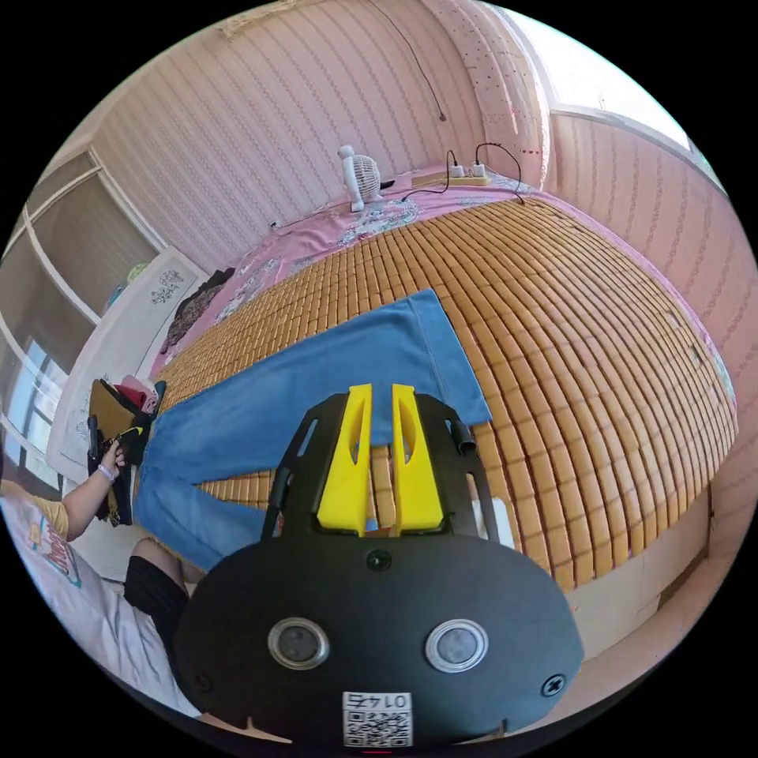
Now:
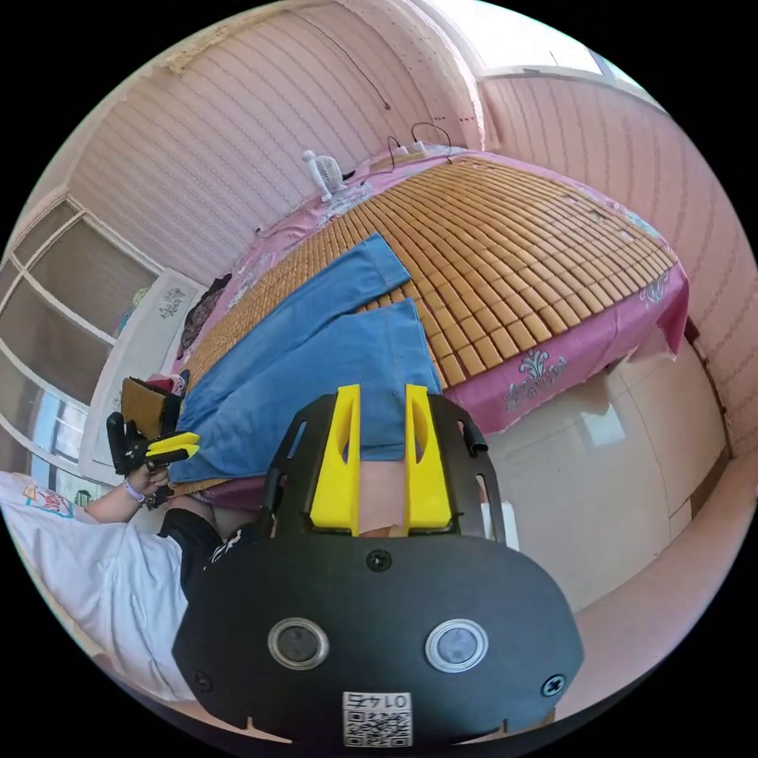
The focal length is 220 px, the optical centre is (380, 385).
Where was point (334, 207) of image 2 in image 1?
[365, 221]
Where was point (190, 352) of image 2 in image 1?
[173, 353]
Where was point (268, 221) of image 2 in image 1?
[287, 217]
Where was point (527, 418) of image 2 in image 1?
hidden
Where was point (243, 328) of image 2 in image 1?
[227, 362]
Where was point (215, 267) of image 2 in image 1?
[220, 256]
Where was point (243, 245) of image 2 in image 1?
[255, 238]
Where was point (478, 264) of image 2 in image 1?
[588, 429]
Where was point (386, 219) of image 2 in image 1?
[443, 268]
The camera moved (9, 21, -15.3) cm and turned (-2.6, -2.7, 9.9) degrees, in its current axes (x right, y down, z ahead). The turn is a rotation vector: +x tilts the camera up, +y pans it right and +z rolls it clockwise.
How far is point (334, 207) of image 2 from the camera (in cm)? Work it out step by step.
Same point in image 1: (365, 221)
Lens distortion: too large to triangulate
Estimated depth: about 89.1 cm
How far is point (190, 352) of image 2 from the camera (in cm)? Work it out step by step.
Same point in image 1: (173, 353)
Lens distortion: too large to triangulate
Estimated depth: about 121.4 cm
